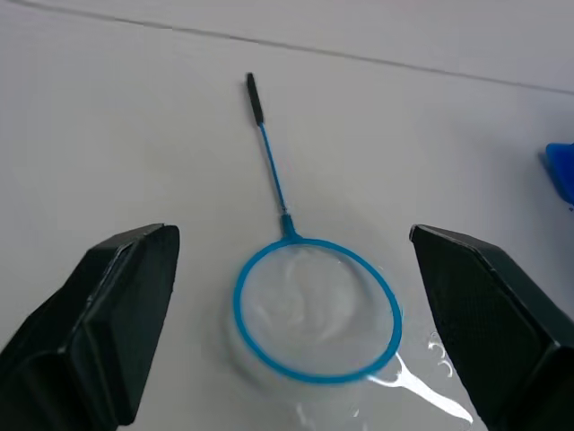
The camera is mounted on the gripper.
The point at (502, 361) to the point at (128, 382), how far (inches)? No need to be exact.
approx 3in
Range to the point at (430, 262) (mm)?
It's about 91mm away.
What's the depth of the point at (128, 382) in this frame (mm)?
Close to 65mm.
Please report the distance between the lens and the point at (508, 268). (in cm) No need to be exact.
Roughly 7cm.
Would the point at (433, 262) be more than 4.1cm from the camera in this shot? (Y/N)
Y.
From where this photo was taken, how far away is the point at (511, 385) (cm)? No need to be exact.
Maybe 6cm.
